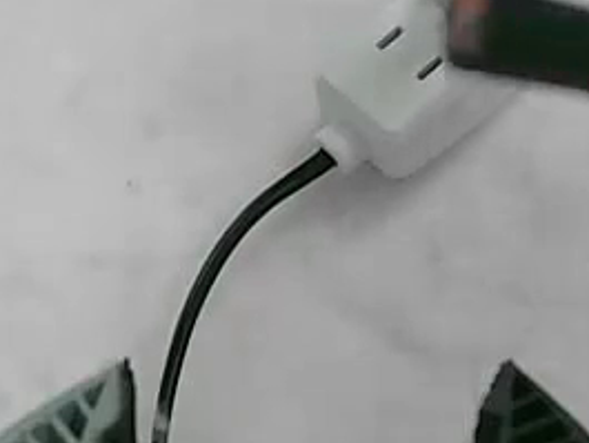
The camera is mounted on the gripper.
In this picture, how far from the camera is the two-slot socket block seen at [401, 101]? No need to be exact.
Answer:
Approximately 213 mm.
In this picture, how far from the camera is the spot at pixel [343, 281]? No need to be exact.
Answer:
Approximately 215 mm.
In this picture, how far from the camera is the spot at pixel [12, 176]? No need to be exact.
Answer:
Approximately 238 mm.
In this picture, how far from the camera is the spot at pixel [292, 312]? No need to be exact.
Answer:
Approximately 214 mm.
In this picture, how far from the camera is the spot at pixel [312, 274]? No need to be exact.
Answer:
Approximately 217 mm.
In this picture, how far from the camera is the spot at pixel [145, 323]? No need to be exact.
Answer:
Approximately 218 mm.
